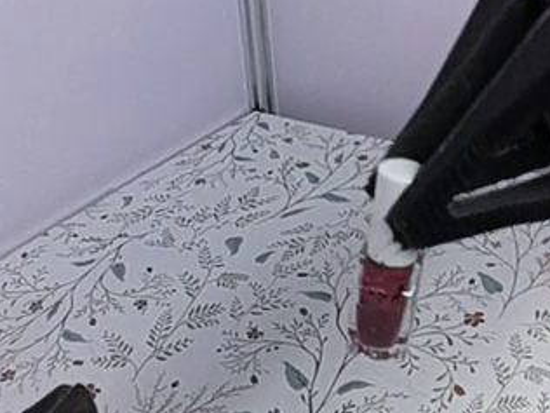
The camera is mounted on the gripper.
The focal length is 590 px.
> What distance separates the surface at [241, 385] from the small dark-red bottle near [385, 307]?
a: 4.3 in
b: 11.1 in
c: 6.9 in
b: 11.1 in
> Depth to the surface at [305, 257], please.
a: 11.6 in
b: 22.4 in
b: 22.4 in
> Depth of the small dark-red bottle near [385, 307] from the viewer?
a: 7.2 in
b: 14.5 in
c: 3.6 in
a: 7.2 in
